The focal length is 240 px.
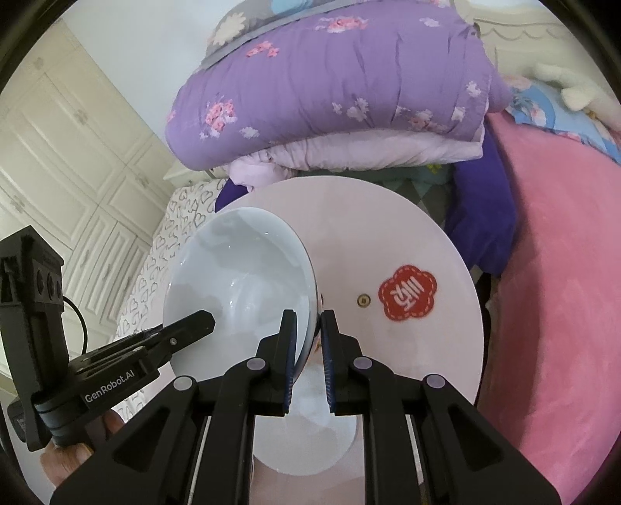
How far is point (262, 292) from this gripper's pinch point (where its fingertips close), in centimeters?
6.3

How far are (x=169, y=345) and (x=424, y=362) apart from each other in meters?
0.235

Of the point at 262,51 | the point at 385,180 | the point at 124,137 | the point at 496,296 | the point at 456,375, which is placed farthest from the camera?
the point at 124,137

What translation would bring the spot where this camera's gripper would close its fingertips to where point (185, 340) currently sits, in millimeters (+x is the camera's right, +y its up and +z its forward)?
(-84, -23, 13)

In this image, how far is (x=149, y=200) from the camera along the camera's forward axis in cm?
149.7

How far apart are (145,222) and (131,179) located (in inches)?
13.62

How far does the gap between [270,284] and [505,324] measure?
0.575 m

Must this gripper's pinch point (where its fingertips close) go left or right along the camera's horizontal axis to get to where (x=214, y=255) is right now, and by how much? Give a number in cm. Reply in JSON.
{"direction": "left", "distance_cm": 6.7}

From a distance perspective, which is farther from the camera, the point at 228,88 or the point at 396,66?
the point at 228,88

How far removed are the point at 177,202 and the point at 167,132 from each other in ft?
2.662

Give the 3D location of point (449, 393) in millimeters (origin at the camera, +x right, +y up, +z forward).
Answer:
(46, -45, 57)

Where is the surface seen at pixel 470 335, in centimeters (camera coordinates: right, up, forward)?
(17.7, -8.6, 20.0)

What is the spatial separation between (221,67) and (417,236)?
654 mm

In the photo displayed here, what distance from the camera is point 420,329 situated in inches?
9.00

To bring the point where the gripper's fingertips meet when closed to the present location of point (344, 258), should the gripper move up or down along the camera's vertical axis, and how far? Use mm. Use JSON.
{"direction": "up", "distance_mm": 31}

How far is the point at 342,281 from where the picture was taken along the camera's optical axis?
29.5cm

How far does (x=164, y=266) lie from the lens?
1.120 meters

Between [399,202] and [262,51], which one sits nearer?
[399,202]

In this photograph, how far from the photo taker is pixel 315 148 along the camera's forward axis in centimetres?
61.3

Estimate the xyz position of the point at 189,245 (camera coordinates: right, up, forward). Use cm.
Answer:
(-8.2, 0.6, 15.7)

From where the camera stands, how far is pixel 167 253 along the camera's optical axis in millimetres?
1166

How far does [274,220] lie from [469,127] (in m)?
0.466

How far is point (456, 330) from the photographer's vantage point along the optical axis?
0.210m

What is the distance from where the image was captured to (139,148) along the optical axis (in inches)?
52.61

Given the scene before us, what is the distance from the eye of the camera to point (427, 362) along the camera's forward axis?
20.8 cm

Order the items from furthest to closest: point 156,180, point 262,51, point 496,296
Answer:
1. point 156,180
2. point 496,296
3. point 262,51

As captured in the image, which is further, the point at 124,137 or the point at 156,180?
the point at 156,180
